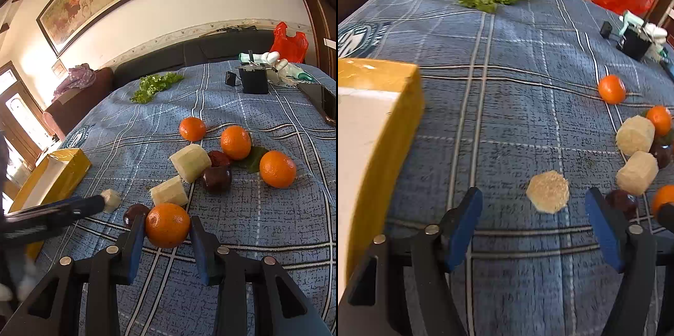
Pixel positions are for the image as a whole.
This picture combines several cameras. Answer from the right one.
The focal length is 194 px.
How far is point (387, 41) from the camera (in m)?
0.180
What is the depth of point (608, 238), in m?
0.074
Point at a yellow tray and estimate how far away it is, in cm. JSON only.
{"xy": [408, 92], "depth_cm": 11.2}
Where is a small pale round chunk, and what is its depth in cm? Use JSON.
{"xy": [548, 191], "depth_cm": 12.5}
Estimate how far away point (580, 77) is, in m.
0.226
